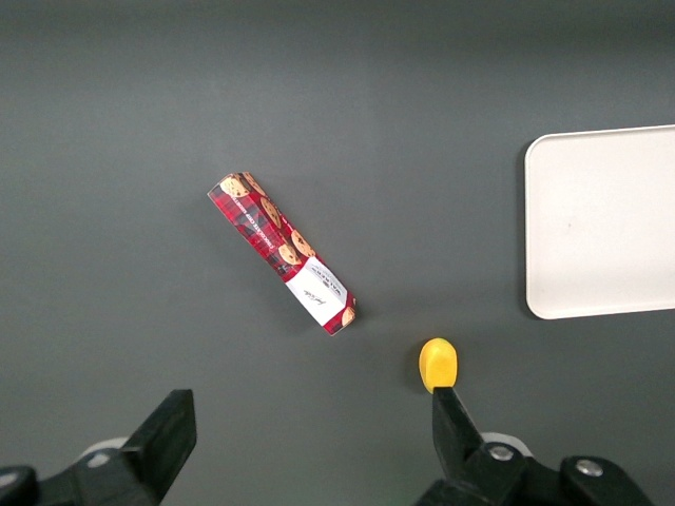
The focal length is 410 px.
How far ahead of the fingertips is the box at column 284, row 253, measured along the gripper's pointing direction? Answer in a sentence.
Counting only the direction the gripper points, the box at column 284, row 253 is ahead of the jaw tips by 13.5 inches.
Left or right of the gripper: the box at column 284, row 253? Answer in a sentence.
Relative to the end effector, the box at column 284, row 253 falls on the left.
